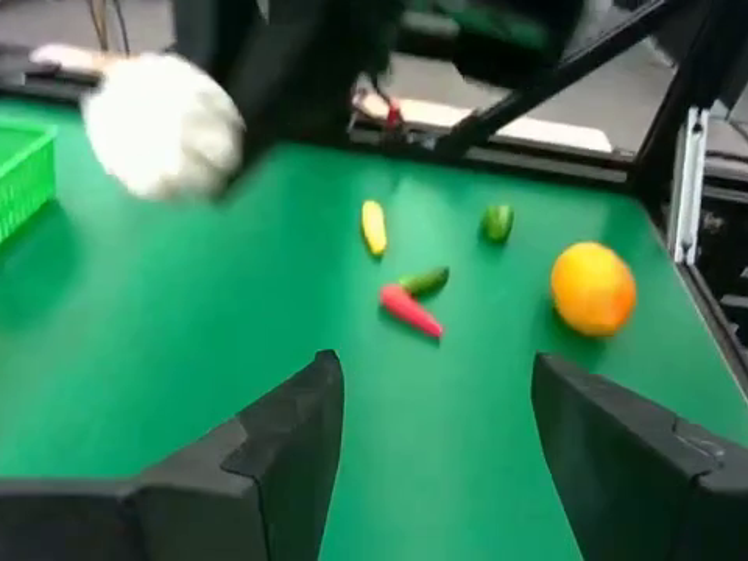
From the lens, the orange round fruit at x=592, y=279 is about 35.2 cm away.
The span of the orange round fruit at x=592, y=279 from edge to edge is 6.5 cm.
